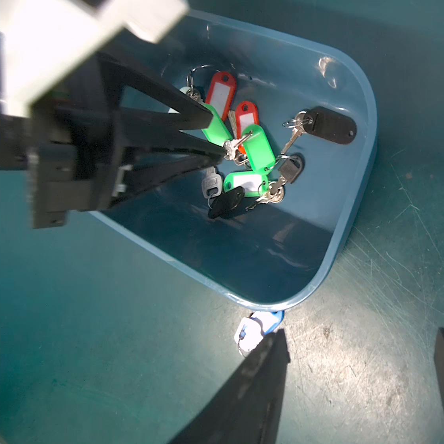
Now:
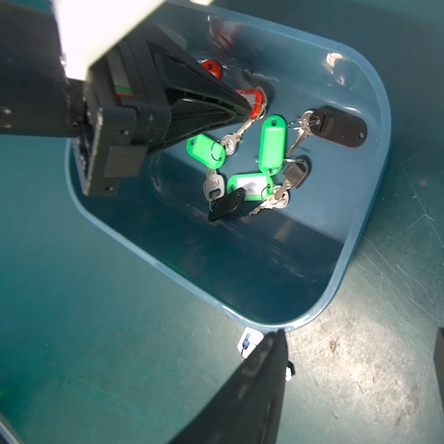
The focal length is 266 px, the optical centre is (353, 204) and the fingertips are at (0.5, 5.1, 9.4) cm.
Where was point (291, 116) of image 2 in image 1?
[286, 117]
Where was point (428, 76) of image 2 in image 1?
[411, 79]
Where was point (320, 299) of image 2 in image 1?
[312, 281]
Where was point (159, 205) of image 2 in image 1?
[159, 203]
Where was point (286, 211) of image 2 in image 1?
[282, 205]
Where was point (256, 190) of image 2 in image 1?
[252, 187]
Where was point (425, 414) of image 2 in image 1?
[414, 392]
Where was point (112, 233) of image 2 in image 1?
[116, 226]
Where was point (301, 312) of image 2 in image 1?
[294, 292]
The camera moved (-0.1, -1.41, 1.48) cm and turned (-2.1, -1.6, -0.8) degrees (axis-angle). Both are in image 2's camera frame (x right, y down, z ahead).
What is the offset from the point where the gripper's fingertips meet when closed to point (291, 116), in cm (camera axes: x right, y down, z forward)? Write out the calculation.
Same point in image 1: (286, 117)
Lens distortion: small
Without the rotation = (286, 117) rotated by (2.1, 1.6, 0.8) degrees = (294, 106)
Disparity in y = 106 − 116 = -10 px
Pixels from centre = 106 − 204 = -98 px
Depth = (focal length × move down − pixels from centre × move ahead) / disparity = (266 × (-1.41) − (-98) × 1.48) / (-10) = (-375.06 − (-145.04)) / (-10) = -230.02 / (-10) = 23.0 cm
Right of the camera ≈ -5.3 cm
Down from the camera ≈ -7.0 cm
Offset = (right, down, depth) − fingertips = (-5.3, -7.0, 23.0) − (0.5, 5.1, 9.4) = (-5.8, -12.1, 13.6) cm
Between the fingers? no
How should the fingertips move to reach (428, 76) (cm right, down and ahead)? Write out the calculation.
Same point in image 1: (411, 79)
Lens distortion: small
Without the rotation = (411, 79) rotated by (2.1, 1.6, 0.8) degrees = (422, 67)
Disparity in y = 67 − 76 = -9 px, too small to triangulate
Depth ≈ 20.1 cm
Right of the camera ≈ 5.7 cm
Down from the camera ≈ -9.0 cm
Offset = (right, down, depth) − fingertips = (5.7, -9.0, 20.1) − (0.5, 5.1, 9.4) = (5.2, -14.1, 10.7) cm
Between the fingers? no
